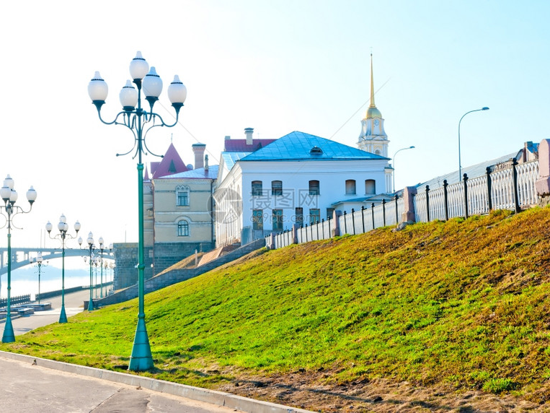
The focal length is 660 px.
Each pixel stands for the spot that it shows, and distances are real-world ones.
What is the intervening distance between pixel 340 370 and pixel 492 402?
9.71 ft

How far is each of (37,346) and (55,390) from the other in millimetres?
8217

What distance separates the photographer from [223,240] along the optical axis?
202ft

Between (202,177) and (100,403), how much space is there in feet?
205

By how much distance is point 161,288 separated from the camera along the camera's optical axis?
38.6 metres

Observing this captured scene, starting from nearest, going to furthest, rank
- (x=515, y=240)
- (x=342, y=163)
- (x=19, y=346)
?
(x=515, y=240), (x=19, y=346), (x=342, y=163)

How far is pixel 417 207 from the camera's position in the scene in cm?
2123

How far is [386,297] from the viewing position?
1294 cm

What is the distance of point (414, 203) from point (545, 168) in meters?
7.22

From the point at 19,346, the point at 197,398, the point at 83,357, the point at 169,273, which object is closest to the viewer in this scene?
the point at 197,398

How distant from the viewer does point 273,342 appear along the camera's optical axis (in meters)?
12.6

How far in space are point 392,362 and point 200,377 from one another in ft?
10.9

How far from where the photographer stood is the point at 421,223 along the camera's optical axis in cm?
1953

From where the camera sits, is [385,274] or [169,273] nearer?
[385,274]

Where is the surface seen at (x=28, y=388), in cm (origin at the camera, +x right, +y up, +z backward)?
(-430, -316, -1142)

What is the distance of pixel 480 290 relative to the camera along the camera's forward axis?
432 inches

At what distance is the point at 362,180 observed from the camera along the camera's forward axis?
52040 millimetres

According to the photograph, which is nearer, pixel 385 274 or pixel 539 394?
pixel 539 394

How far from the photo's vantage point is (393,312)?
38.5 ft

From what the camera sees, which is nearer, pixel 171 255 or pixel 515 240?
pixel 515 240

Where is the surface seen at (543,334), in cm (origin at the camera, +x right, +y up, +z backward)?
(329, -157, -815)

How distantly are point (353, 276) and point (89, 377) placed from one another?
6889 millimetres

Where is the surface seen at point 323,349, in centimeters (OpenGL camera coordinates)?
(81, -240, -1108)
